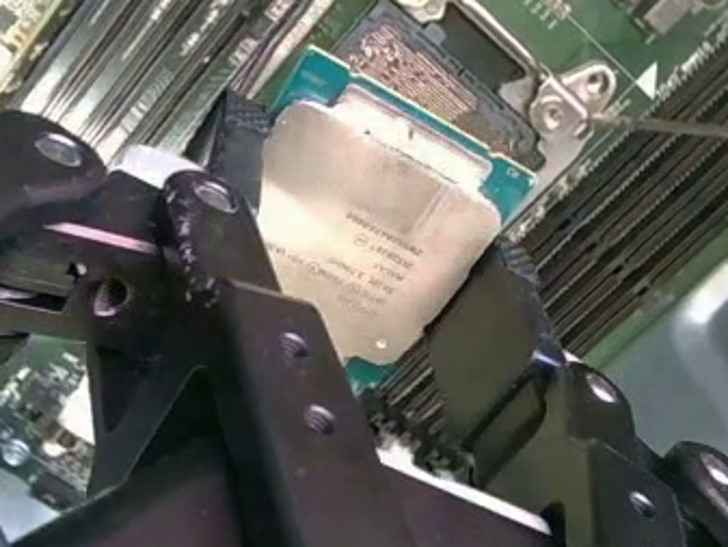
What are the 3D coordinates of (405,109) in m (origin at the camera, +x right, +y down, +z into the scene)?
(0.007, -0.027, 0.140)

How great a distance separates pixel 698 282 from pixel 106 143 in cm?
15.9

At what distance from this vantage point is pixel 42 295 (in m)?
0.104

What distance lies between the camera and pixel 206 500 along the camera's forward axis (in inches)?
2.93

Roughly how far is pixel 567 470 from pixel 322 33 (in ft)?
0.412

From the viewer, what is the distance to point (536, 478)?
0.367ft

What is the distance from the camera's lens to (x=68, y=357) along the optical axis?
0.231 m

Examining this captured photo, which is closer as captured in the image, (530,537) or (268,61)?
(530,537)

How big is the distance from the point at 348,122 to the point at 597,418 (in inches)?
2.32

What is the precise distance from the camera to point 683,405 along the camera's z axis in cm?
21.8

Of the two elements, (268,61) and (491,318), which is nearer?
(491,318)

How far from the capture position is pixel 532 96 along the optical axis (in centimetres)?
20.7

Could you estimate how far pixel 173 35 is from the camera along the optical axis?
19.3cm

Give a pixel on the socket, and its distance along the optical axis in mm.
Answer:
[439, 70], 201 mm

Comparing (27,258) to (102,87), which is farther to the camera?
(102,87)

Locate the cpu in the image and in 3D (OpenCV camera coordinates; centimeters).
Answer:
(387, 208), at (0.4, -1.1, 14.5)

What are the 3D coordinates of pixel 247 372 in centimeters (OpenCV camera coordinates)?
(-1.1, 0.9, 8.2)

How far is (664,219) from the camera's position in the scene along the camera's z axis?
22.5 centimetres

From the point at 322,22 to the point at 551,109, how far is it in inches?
2.27
